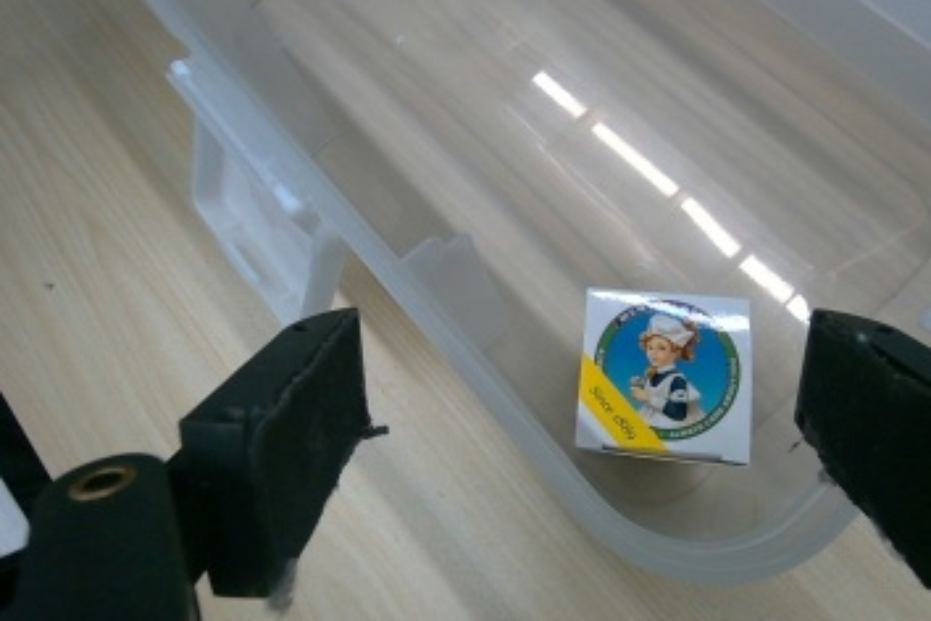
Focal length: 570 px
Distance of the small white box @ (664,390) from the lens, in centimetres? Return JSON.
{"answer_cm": 14.9}
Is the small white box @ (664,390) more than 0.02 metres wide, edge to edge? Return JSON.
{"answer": true}
